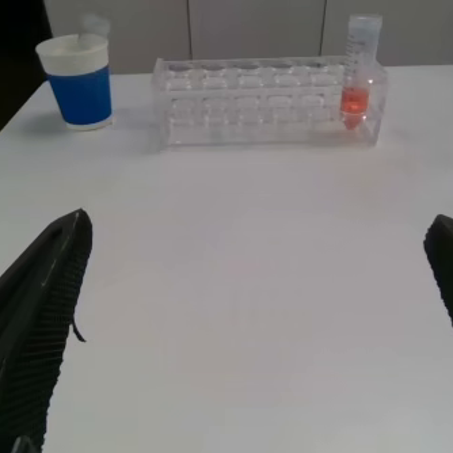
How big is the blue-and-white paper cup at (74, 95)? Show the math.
Physical size: about 10.7 cm
Opposite edges: (72, 36), (76, 129)
Apparent size = sqrt((76 - 72)^2 + (129 - 36)^2) = 93 px
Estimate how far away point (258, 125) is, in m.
0.47
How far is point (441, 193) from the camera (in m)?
0.40
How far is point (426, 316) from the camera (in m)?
0.29
